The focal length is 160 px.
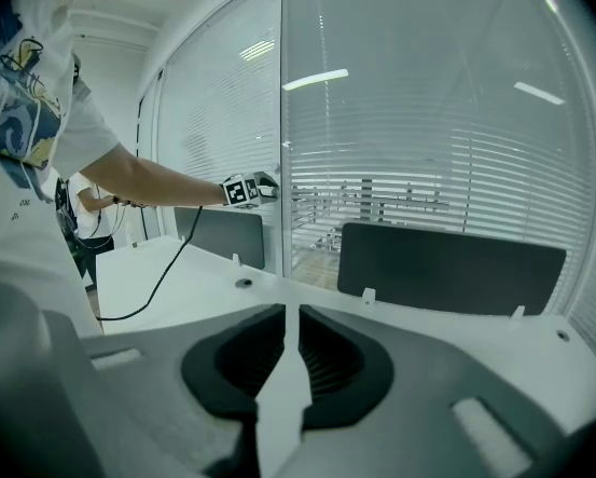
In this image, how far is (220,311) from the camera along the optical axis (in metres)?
0.454

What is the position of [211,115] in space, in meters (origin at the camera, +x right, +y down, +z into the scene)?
(-0.435, -0.619, 0.629)

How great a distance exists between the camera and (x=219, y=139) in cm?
64.2

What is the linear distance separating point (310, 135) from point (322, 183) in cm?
16.8

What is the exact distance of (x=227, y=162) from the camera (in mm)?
651

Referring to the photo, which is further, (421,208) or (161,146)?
(161,146)

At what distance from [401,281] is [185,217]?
44.43 inches

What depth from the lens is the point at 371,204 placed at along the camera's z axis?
0.452 m

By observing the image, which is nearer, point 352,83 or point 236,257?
point 352,83

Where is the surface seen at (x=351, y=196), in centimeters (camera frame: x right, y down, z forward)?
(16.5, -12.6, 47.2)

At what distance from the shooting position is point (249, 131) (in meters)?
0.560

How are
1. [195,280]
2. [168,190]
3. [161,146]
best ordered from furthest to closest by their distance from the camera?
[161,146]
[195,280]
[168,190]

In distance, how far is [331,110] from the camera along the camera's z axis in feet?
1.367

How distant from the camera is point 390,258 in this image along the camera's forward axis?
434 millimetres

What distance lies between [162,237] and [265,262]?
1.014m

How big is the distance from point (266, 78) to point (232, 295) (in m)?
0.834

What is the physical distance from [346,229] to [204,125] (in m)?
0.876

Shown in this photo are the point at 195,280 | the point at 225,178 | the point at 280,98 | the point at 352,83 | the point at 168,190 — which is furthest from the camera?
the point at 225,178

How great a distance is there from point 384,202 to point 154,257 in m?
1.130

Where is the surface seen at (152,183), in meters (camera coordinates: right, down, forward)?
(-0.312, -0.113, 0.263)

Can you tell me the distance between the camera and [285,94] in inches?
17.92

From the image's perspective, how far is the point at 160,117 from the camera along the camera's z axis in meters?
0.882

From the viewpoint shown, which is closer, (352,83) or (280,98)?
(352,83)
